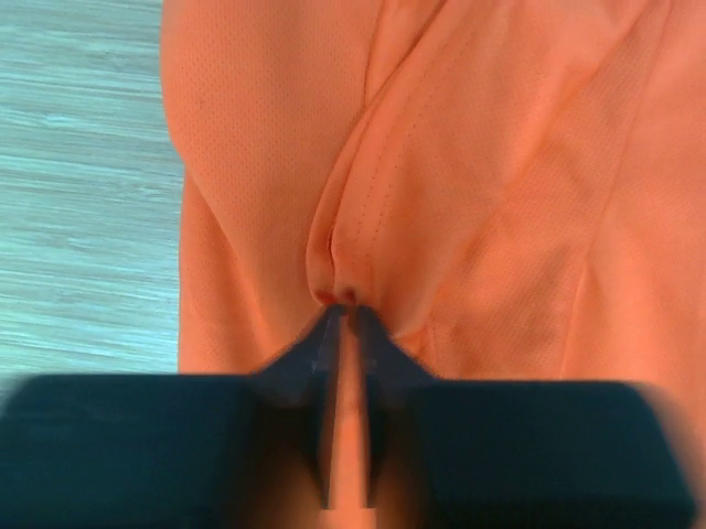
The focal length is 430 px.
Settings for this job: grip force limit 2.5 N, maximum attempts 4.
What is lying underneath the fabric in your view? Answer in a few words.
A pale, streaky wood-grain surface
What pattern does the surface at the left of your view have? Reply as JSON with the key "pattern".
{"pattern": "streaky wood grain"}
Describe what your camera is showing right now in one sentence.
Two dark gripper fingers are at a fold in an orange piece of fabric with stitched seams, which lies on a pale greenish-grey surface with a wood-like grain.
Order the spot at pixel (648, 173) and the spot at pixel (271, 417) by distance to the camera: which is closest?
the spot at pixel (271, 417)
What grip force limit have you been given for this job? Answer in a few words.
2.5 N
